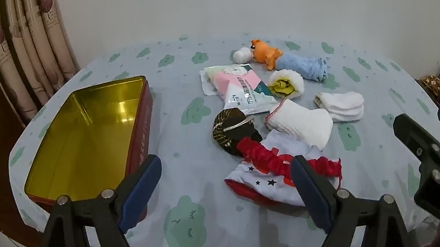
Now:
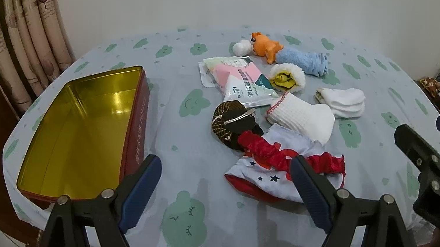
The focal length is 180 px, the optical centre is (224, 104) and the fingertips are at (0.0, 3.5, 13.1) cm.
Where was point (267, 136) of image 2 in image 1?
[265, 142]
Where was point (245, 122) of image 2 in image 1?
[244, 129]
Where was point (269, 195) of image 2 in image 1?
[267, 199]
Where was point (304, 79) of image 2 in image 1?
[302, 85]
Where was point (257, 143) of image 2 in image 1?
[255, 148]
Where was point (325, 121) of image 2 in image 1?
[323, 125]
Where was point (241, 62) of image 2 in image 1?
[241, 70]
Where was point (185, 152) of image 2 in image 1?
[186, 159]
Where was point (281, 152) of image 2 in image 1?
[278, 157]
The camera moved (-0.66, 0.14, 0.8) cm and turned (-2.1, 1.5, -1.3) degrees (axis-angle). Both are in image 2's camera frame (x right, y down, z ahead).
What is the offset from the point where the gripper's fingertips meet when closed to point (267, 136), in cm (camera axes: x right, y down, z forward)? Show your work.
Match in image 1: (265, 142)
Lens distortion: small
With the camera's turn undone = (265, 142) rotated by (2.1, -1.5, 1.3) degrees = (259, 136)
Disparity in x = 259 − 267 = -8 px, too small to triangulate
Depth by eye ≈ 19.6 cm
Right of the camera ≈ 4.8 cm
Down from the camera ≈ 3.6 cm
Offset = (right, down, depth) − fingertips = (4.8, 3.6, 19.6) − (0.0, 3.5, 13.1) = (4.8, 0.1, 6.5) cm
Between the fingers? no
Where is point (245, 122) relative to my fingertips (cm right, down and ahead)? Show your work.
Match in image 1: (244, 129)
Lens distortion: small
With the camera's turn undone = (244, 129) rotated by (2.1, -1.5, 1.3) degrees = (239, 123)
Disparity in x = 239 − 245 = -6 px, too small to triangulate
Depth by eye ≈ 22.1 cm
Right of the camera = (x − centre x) × depth / focal length = (245 − 224) × 22.1 / 180 = 2.6 cm
Down from the camera = (y − centre y) × depth / focal length = (122 − 104) × 22.1 / 180 = 2.2 cm
Offset = (right, down, depth) − fingertips = (2.6, 2.2, 22.1) − (0.0, 3.5, 13.1) = (2.6, -1.3, 9.0) cm
Between the fingers? no
